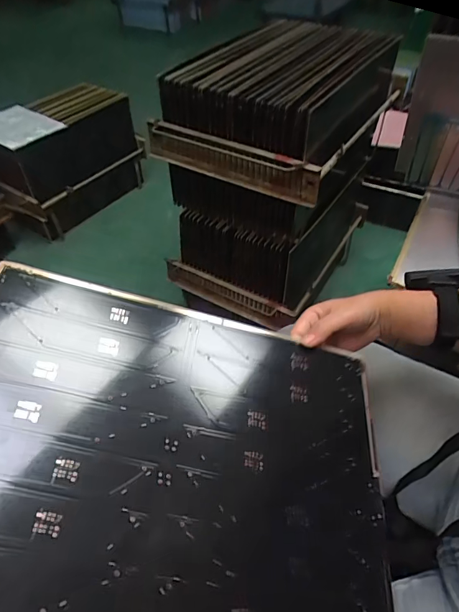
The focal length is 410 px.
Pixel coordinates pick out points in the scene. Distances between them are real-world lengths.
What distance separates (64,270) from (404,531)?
144.8 centimetres

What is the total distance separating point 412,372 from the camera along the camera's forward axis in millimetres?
587

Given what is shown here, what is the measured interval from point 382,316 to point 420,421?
0.172 m

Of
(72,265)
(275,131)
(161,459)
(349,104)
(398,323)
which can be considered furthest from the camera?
(72,265)

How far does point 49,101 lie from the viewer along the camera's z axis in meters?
1.449

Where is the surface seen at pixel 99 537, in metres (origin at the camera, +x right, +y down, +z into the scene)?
(-0.090, 0.160, 0.286)

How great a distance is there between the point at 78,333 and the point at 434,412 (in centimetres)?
45.1

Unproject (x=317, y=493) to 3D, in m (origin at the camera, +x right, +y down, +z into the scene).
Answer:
(0.075, 0.160, 0.354)

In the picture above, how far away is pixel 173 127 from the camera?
0.846 metres

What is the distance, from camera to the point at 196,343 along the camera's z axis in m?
0.398

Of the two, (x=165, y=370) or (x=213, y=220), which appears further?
(x=213, y=220)

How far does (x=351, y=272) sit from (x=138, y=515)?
1262 mm

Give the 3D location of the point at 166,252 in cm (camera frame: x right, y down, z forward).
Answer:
(-21.8, -18.7, 144.3)

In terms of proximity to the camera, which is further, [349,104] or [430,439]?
[349,104]

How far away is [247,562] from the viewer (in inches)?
12.03

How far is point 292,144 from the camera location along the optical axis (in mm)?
799

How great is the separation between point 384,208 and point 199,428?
52.91 inches

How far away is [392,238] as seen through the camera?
1516mm

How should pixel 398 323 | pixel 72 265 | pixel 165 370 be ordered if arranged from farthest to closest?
pixel 72 265
pixel 398 323
pixel 165 370

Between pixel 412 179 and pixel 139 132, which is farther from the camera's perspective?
pixel 139 132

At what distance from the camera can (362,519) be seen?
0.351 m

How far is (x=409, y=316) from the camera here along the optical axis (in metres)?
0.465

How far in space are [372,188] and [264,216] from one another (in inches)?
25.21
